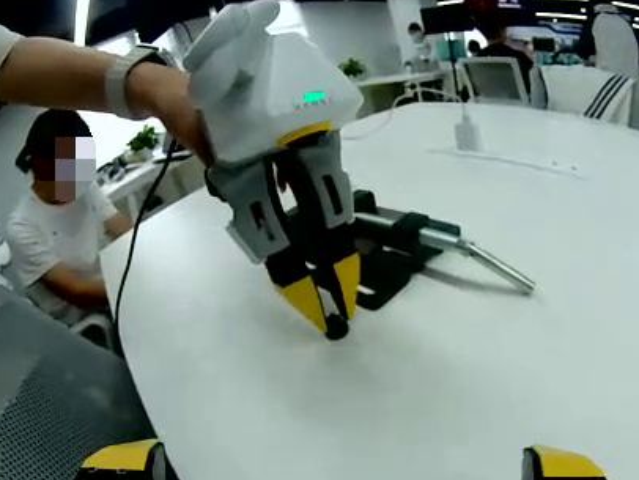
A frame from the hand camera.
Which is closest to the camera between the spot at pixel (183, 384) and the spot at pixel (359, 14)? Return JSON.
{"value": "spot at pixel (183, 384)"}

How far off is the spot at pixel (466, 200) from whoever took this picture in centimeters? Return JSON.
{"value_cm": 37.5}

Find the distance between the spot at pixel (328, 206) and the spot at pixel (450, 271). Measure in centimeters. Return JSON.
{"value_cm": 12.5}

